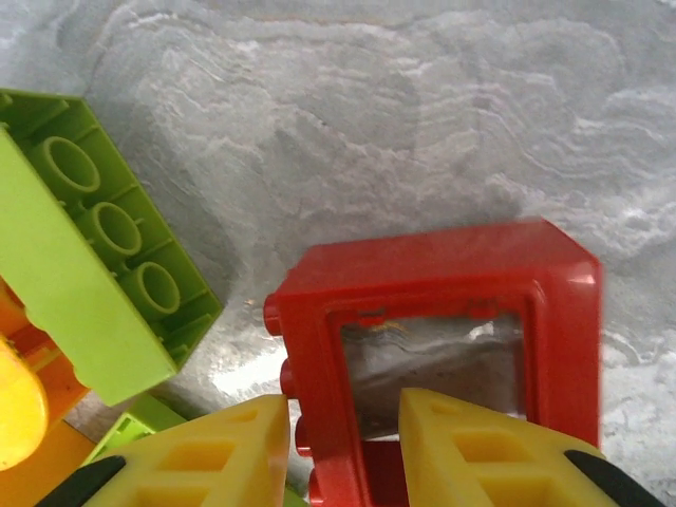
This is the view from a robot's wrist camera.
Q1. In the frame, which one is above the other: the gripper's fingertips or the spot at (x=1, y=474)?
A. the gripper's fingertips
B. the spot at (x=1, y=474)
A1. A

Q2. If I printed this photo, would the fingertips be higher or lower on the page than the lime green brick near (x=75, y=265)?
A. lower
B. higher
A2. A

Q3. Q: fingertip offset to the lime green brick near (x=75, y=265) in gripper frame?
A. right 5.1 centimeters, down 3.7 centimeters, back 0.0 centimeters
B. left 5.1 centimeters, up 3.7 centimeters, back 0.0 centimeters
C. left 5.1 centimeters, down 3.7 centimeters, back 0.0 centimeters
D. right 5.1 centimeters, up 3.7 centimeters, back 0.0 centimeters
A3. B

